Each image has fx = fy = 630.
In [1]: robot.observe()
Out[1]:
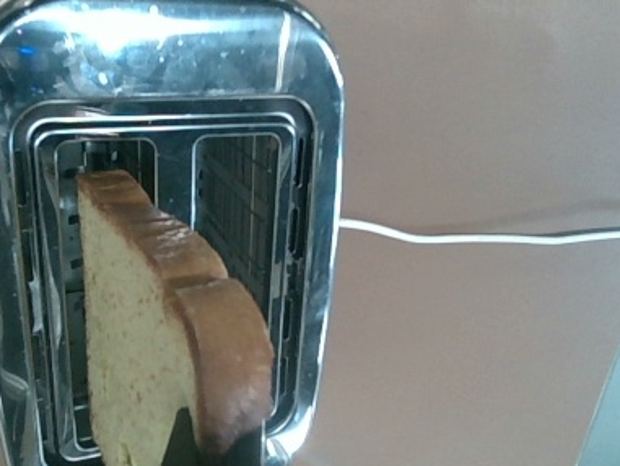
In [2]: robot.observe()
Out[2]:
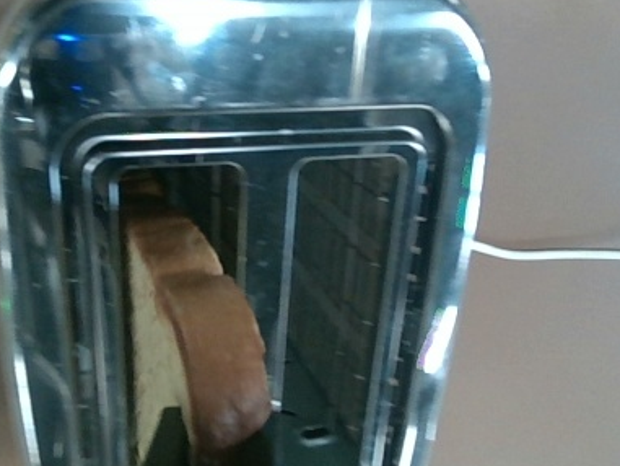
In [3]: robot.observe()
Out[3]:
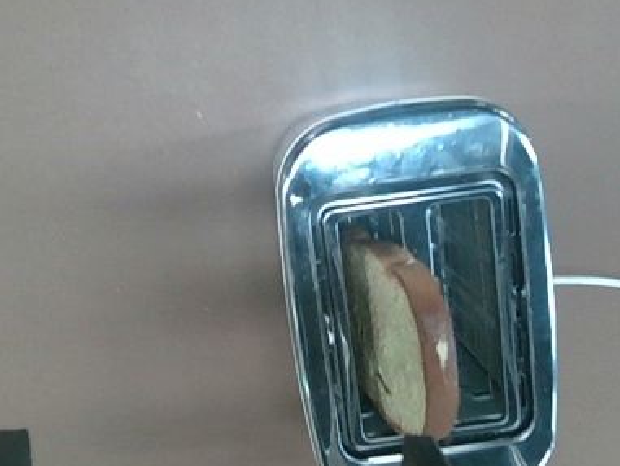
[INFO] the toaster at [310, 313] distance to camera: 37.3 cm
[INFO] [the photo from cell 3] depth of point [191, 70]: 51.6 cm
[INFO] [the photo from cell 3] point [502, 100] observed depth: 53.9 cm
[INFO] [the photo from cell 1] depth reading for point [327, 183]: 27.8 cm
